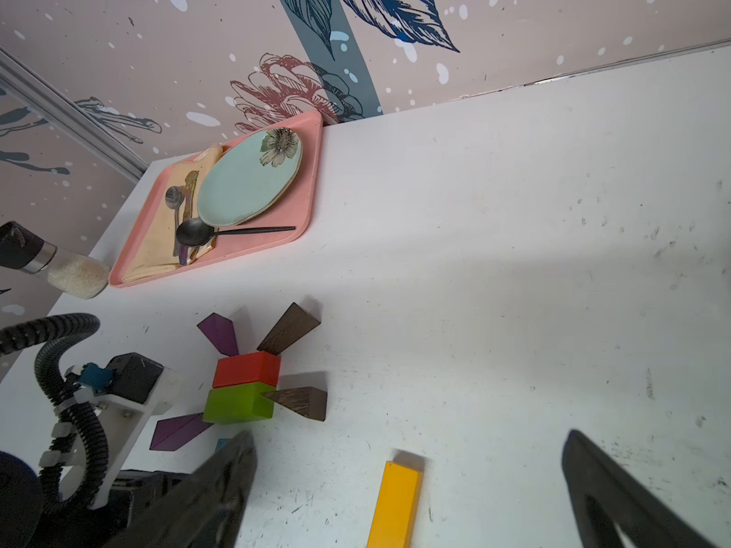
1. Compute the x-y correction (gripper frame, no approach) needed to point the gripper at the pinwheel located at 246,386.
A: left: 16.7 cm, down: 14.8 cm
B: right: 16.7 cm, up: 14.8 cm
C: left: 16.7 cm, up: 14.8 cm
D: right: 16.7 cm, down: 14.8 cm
A
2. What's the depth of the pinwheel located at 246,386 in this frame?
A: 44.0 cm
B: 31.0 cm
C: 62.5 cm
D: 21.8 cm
B
